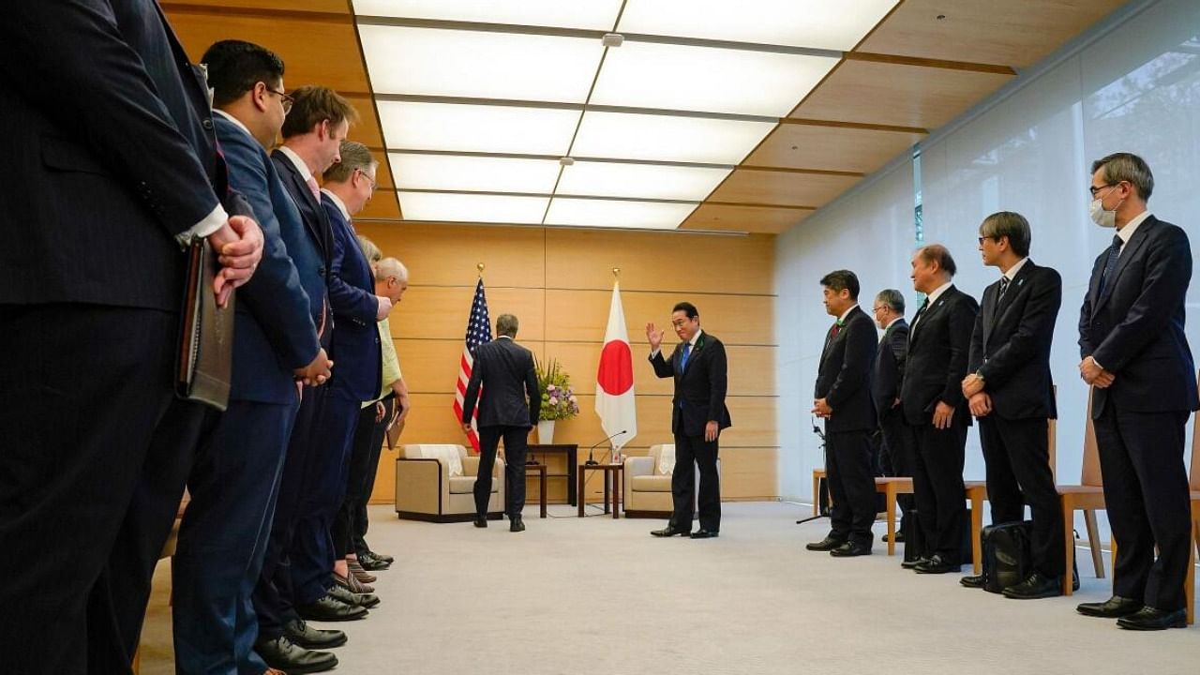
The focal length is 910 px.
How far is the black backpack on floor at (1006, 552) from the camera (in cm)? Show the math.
Opposite edges: (1001, 524), (1001, 593)
Physical size ≈ 28.9 cm
Size in pixels = 593 - 524 = 69 px
Depth = focal length × physical size / size in pixels = 910 × 28.9 / 69 = 381.1 cm
